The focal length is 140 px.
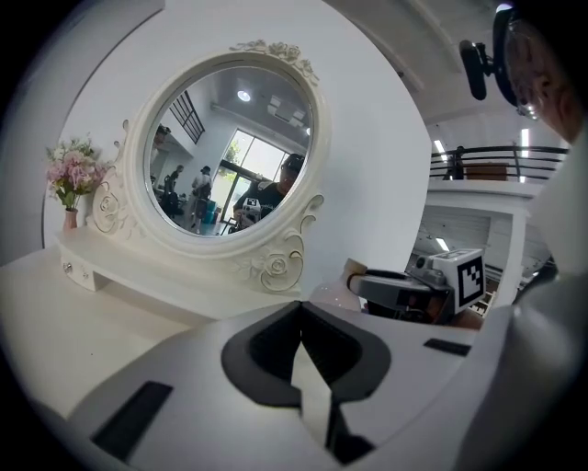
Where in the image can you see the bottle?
(333, 291)

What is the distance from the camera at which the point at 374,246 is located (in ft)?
1.791

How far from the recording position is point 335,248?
18.53 inches

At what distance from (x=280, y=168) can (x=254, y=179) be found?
0.247ft

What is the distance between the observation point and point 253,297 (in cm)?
34.2

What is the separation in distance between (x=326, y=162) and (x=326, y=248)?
27.0 cm

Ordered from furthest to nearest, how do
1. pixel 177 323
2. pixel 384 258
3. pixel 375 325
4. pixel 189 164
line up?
pixel 384 258
pixel 189 164
pixel 177 323
pixel 375 325

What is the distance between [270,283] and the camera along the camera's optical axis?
37.8 centimetres

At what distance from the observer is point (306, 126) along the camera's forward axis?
1.131 ft

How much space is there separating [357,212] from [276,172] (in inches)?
12.39

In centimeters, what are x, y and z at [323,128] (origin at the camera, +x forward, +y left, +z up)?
(33.6, -8.0, 30.6)

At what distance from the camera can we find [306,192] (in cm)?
35.6

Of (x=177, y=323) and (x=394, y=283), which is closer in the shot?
(x=394, y=283)

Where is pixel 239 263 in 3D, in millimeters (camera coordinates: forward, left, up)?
(344, 148, -75)

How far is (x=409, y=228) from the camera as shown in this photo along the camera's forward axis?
64.0 centimetres

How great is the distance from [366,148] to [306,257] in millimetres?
452

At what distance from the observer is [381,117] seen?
1.425ft
